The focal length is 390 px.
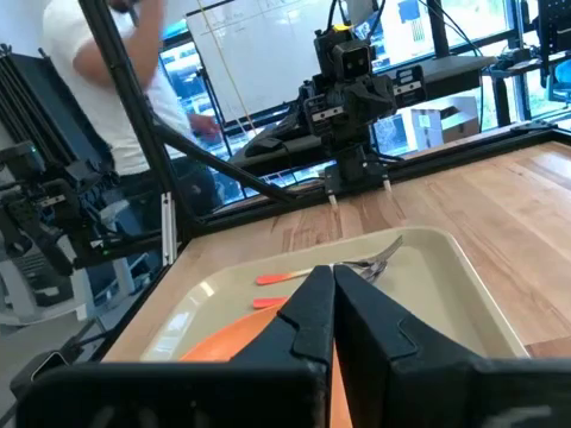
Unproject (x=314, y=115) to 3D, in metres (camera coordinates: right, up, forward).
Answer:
(0.043, 0.141, 0.555)

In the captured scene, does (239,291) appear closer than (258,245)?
Yes

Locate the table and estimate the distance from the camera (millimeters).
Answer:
(529,226), 452 millimeters

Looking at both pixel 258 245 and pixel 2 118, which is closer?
pixel 258 245

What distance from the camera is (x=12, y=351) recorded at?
260.5 cm

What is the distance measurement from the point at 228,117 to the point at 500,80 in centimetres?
224.4

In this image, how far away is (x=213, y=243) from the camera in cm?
75.3

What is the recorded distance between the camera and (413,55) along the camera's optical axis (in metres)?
3.570

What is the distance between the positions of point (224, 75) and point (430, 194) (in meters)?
3.204

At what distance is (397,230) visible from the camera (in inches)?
20.44

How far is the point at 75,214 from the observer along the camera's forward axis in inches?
32.45

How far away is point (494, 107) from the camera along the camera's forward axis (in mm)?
2729

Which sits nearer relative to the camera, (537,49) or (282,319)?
(282,319)

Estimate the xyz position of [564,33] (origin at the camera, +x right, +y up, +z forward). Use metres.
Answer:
(1.589, 1.028, 2.124)

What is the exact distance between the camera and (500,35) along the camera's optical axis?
11.090ft

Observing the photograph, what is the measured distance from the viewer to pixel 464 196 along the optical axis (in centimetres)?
59.0

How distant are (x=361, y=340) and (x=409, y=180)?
0.708 m

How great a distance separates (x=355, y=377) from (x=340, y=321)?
0.041 feet
